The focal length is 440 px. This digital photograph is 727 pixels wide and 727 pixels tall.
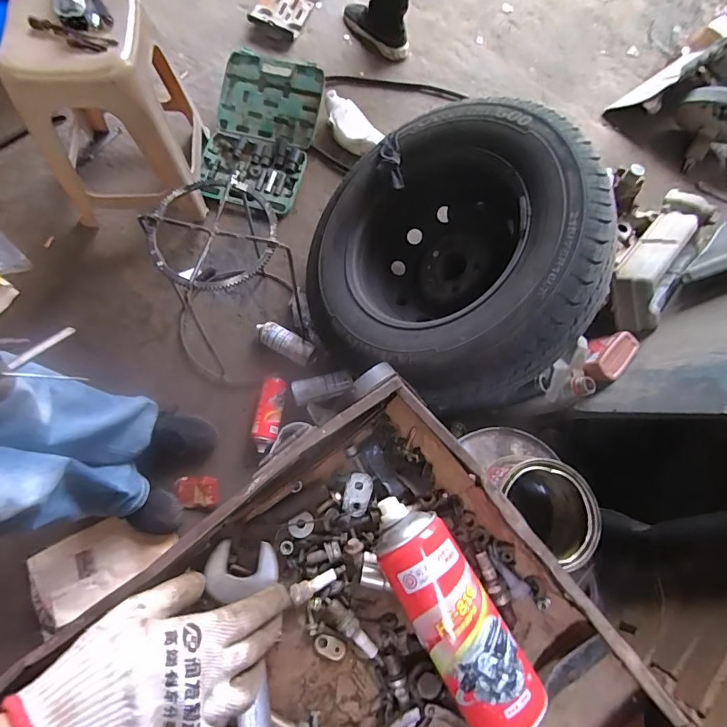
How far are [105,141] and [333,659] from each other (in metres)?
1.53

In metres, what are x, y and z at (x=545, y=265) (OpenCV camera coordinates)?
(0.329, -0.177, 0.790)

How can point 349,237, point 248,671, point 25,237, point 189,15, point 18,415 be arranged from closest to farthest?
point 248,671 → point 18,415 → point 349,237 → point 25,237 → point 189,15

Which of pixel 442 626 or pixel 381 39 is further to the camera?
pixel 381 39

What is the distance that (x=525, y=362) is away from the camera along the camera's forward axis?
0.82 m

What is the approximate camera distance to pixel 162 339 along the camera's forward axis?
1.18m

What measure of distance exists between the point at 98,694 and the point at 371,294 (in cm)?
89.2

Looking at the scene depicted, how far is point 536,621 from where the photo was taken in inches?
15.70

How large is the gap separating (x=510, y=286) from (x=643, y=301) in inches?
14.53

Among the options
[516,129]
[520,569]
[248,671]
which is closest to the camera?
[248,671]

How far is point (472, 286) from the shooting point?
1.03m

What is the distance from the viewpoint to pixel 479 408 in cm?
98.5

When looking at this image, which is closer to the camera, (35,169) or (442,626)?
(442,626)

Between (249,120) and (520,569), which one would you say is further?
(249,120)

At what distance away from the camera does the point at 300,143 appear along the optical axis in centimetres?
136.8

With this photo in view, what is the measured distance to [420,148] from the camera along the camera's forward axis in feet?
3.44

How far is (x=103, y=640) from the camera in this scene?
284 mm

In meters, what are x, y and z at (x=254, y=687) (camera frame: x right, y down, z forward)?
(-0.082, 0.241, 0.325)

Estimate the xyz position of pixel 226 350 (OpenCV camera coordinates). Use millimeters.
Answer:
(-375, -36, 1187)

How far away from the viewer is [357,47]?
1.51 metres

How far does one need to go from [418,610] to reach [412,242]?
3.236ft

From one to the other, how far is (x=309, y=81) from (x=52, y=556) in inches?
57.24

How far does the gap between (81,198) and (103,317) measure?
12.24 inches
